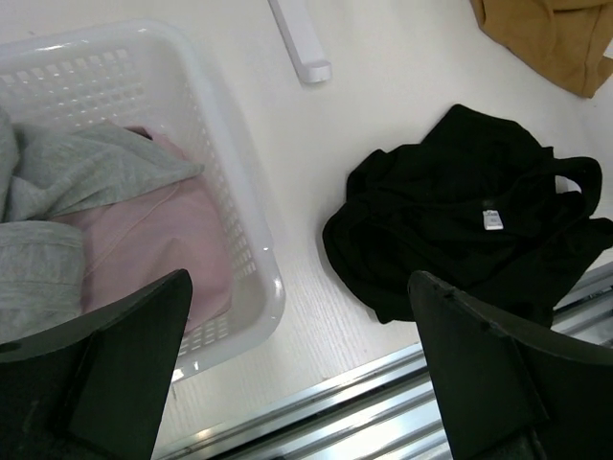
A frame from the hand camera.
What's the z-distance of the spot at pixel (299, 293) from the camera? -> 14.7 inches
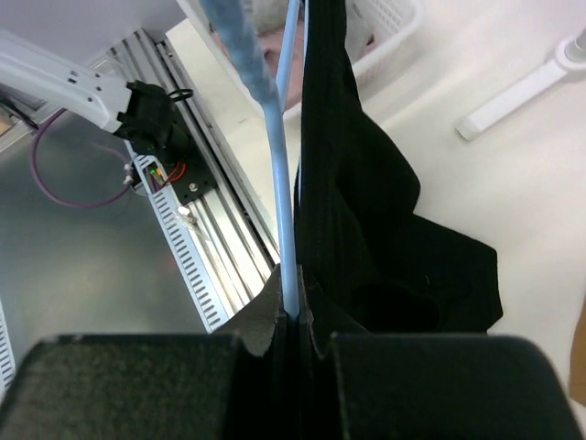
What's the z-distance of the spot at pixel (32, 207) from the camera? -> 26.8 inches
